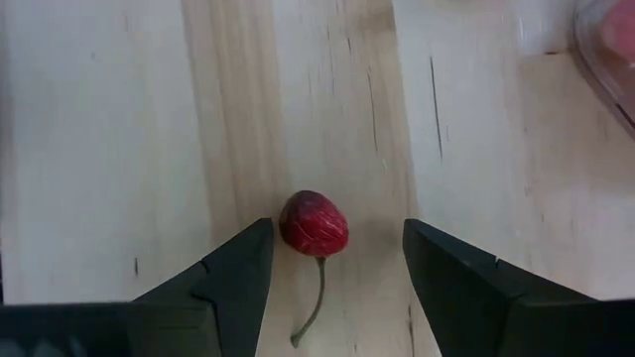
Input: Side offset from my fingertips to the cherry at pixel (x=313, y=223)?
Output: Left by 0.5 inches.
